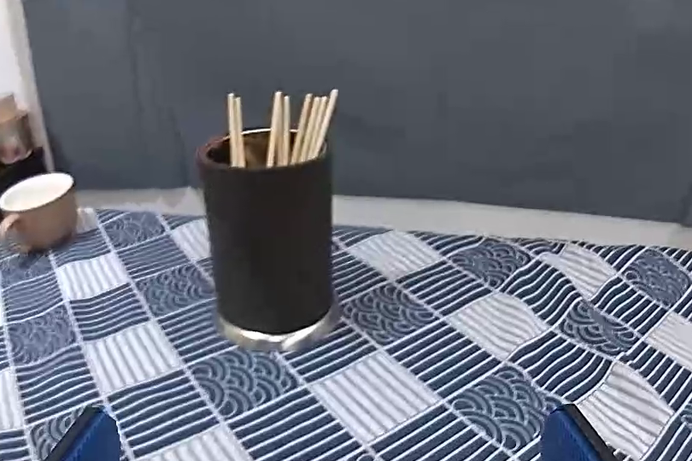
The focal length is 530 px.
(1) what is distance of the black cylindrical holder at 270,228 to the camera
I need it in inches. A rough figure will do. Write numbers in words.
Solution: Fifteen inches.
